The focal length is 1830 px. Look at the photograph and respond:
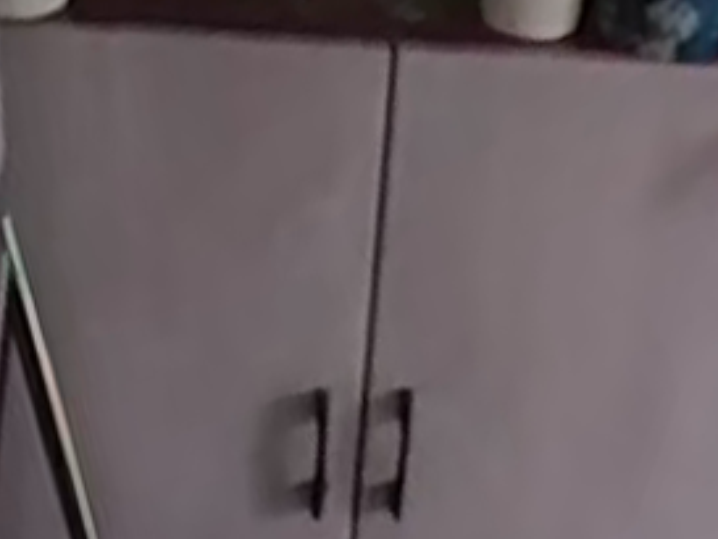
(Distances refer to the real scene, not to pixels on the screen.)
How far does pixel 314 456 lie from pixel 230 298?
0.530ft

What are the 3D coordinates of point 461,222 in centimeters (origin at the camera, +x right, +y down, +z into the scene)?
(7.5, -3.5, 134.0)

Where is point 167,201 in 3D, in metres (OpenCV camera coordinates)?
(-0.140, -0.050, 1.359)

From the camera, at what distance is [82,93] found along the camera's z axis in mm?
1268

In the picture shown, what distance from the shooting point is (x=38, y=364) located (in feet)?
4.414

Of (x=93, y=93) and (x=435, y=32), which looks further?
(x=435, y=32)

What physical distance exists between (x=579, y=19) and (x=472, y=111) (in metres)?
0.108

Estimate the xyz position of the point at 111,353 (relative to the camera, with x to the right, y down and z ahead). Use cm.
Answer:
(-18.4, 6.2, 140.2)

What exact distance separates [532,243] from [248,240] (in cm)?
21.9

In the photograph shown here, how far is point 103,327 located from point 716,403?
483 millimetres

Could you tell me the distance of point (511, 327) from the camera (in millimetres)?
1404

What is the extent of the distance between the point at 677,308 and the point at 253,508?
38.4 cm

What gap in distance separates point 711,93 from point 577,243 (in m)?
0.150

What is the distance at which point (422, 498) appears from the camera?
1492 mm

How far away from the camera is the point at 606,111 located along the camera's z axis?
1.319 meters

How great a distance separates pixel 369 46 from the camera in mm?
1349

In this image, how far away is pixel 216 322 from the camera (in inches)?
56.29

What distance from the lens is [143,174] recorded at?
1.326 metres

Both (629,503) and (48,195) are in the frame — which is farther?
(629,503)

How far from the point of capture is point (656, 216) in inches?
53.05
